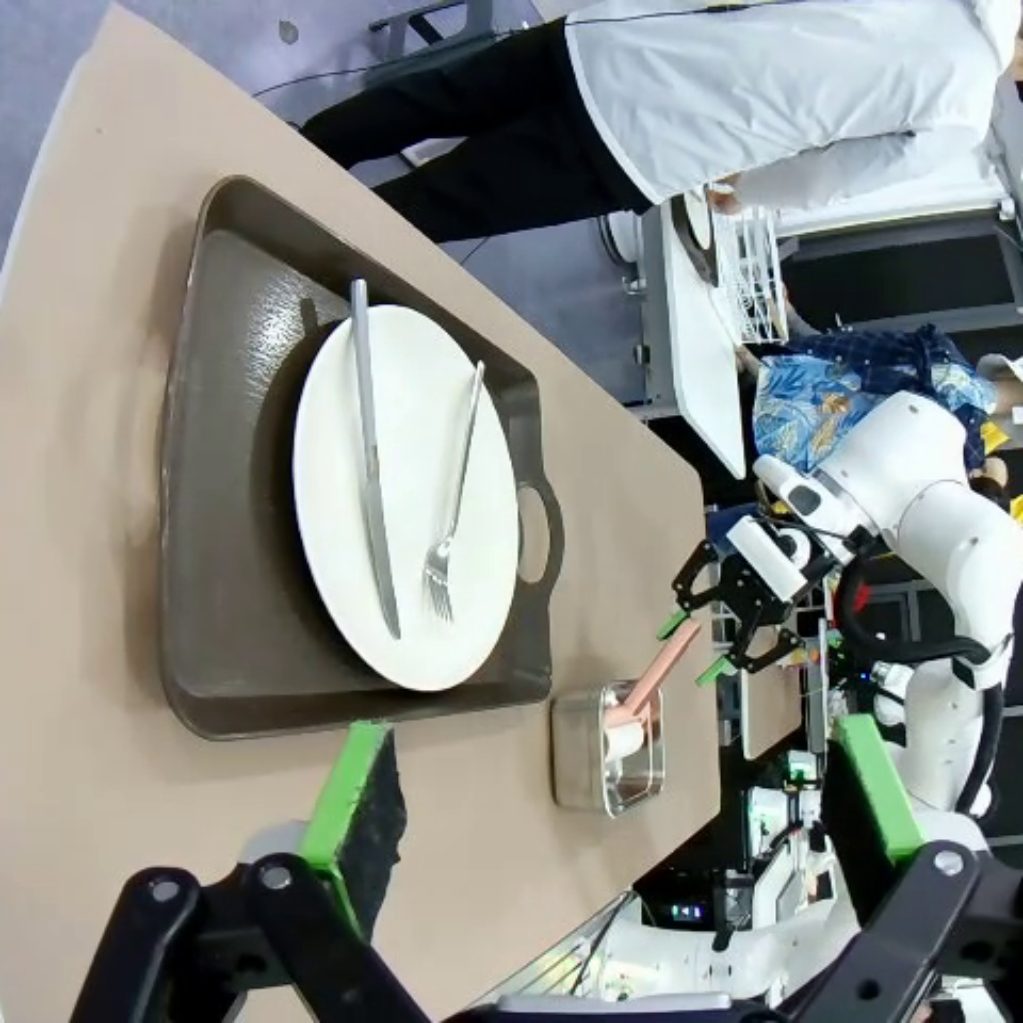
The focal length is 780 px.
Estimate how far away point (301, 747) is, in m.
0.397
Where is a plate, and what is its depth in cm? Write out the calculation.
Location: (423, 371)
Endpoints: (388, 305), (423, 690)
Apparent size = sqrt((423 - 388)^2 + (690 - 305)^2) = 387 px
Actual size: about 25.1 cm
Depth = focal length * actual size / apparent size = 780 * 25.1 / 387 = 50.6 cm
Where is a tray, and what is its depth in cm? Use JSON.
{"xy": [256, 661], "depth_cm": 37.4}
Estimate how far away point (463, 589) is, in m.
0.547
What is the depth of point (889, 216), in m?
4.703
